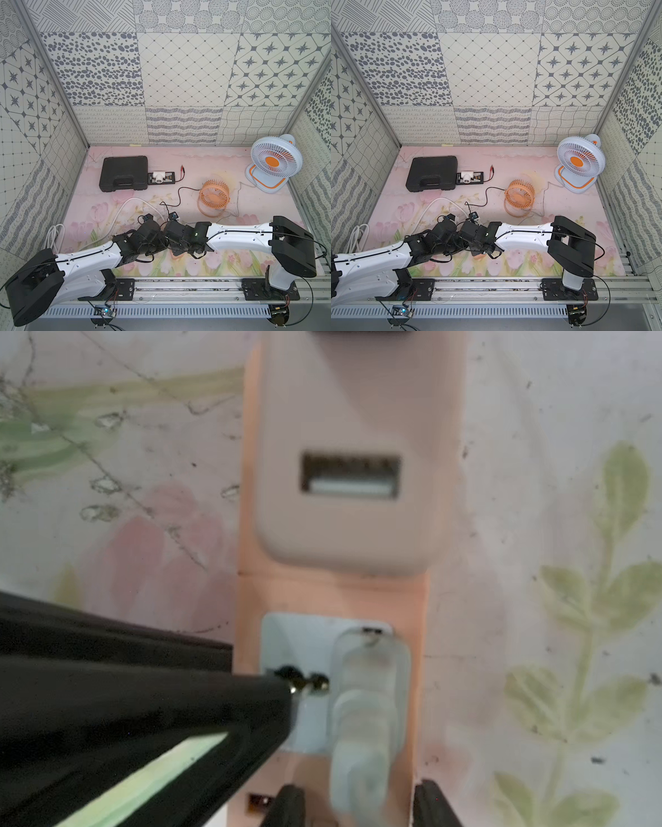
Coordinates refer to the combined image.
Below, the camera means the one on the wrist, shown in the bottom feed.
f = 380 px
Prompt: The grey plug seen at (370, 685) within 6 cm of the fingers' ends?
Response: yes

